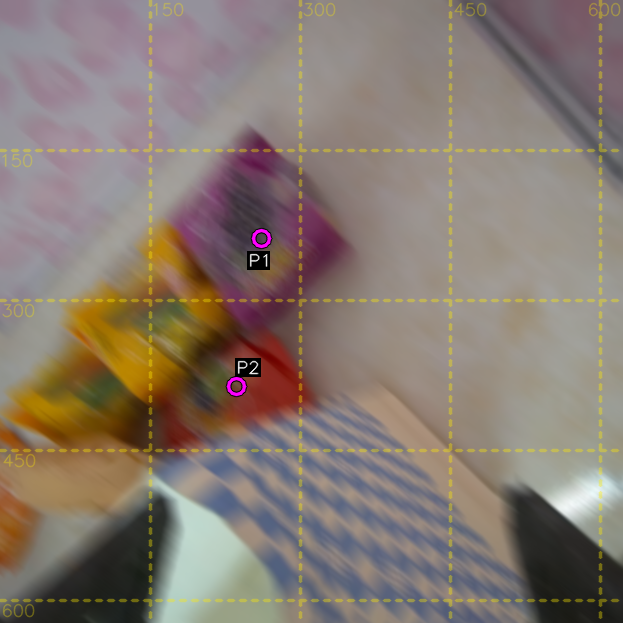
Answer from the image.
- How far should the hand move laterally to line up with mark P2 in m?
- left by 0.101m
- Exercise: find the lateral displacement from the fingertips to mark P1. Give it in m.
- left by 0.071m
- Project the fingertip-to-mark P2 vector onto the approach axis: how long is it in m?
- ~0.228m
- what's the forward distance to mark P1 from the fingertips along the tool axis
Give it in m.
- ~0.274m
